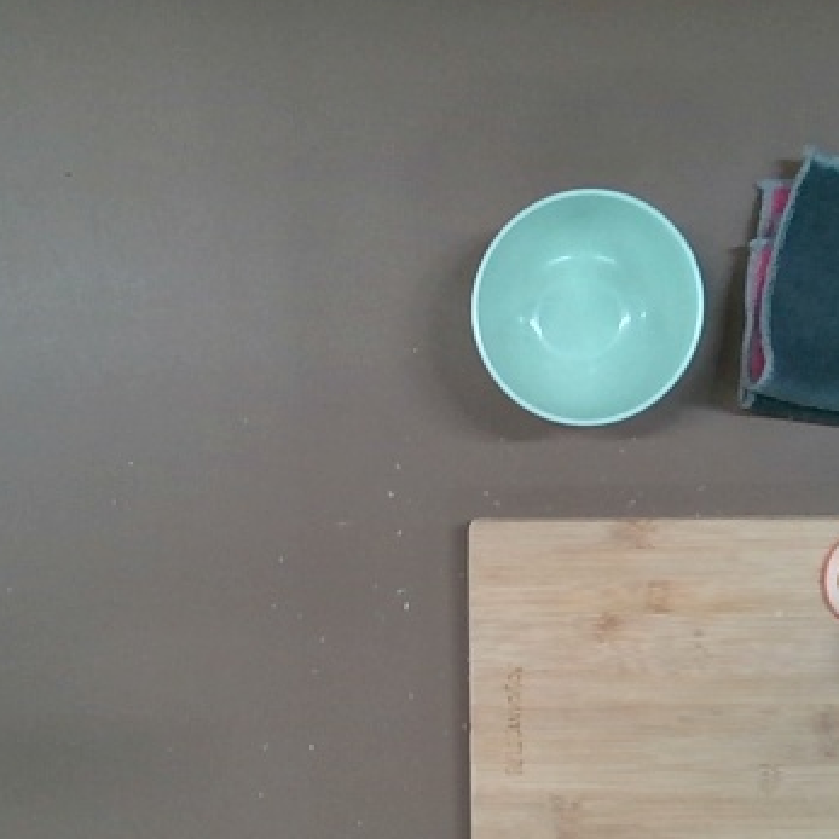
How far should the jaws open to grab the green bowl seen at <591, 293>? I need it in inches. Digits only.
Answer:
4.7
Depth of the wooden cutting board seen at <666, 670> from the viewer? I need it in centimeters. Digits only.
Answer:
55.5
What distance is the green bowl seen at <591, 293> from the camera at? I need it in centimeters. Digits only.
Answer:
52.2
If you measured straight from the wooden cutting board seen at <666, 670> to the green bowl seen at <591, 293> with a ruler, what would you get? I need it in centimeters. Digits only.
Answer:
22.3
